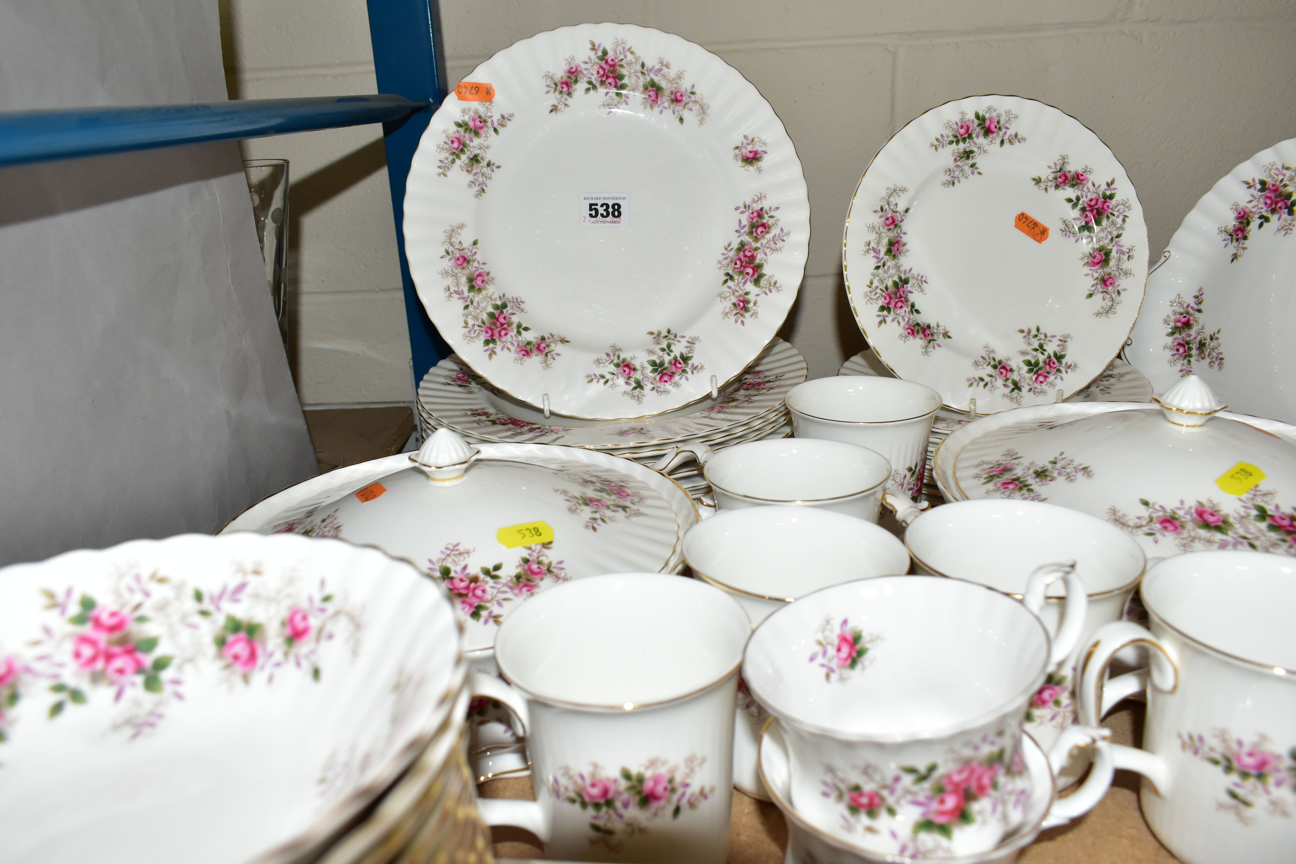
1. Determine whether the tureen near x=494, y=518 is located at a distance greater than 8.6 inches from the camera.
Yes
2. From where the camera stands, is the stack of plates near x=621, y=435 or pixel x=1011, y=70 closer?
The stack of plates near x=621, y=435
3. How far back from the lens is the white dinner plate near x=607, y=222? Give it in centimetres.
77.7 centimetres
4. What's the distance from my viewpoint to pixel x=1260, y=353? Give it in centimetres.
77.4 centimetres
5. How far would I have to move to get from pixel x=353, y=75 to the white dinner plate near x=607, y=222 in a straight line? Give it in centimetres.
29.0 centimetres
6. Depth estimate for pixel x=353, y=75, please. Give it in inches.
35.9 inches
